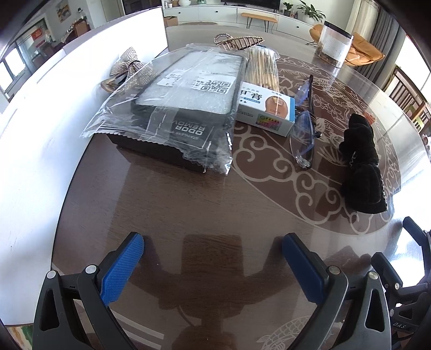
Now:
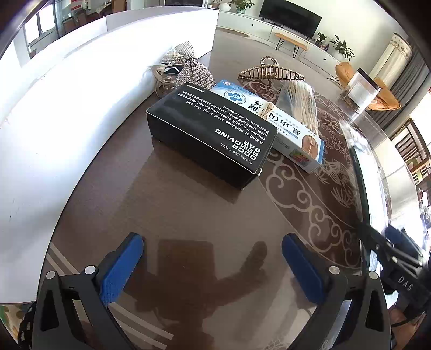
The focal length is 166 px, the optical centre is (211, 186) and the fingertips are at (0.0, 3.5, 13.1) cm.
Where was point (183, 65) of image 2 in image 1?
[127, 71]
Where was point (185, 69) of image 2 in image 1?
[130, 74]
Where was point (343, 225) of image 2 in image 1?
[340, 187]
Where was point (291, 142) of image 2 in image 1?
[252, 108]
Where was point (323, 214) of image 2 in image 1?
[311, 180]
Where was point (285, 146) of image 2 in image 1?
[248, 114]
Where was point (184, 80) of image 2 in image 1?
[130, 85]
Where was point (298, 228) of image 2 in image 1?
[282, 201]
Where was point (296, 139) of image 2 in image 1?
[257, 104]
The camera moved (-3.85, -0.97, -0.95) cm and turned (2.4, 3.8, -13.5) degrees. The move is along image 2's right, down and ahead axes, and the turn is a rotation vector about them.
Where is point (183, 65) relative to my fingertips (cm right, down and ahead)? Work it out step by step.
In image 1: (127, 71)
Lens distortion: too large to triangulate
Depth by eye ≈ 14.2 cm
Right of the camera ≈ -3.0 cm
Down from the camera ≈ -13.1 cm
From the fingertips = (right, down, depth) - fingertips = (-3.0, -13.1, 14.2) - (0.0, 3.5, 13.1) = (-3.0, -16.6, 1.1) cm
Between the fingers? no
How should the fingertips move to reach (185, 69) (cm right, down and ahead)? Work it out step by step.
In image 1: (130, 74)
Lens distortion: too large to triangulate
Depth by eye ≈ 14.1 cm
Right of the camera ≈ -2.7 cm
Down from the camera ≈ -12.3 cm
From the fingertips = (right, down, depth) - fingertips = (-2.7, -12.3, 14.1) - (0.0, 3.5, 13.1) = (-2.7, -15.8, 1.0) cm
Between the fingers? no
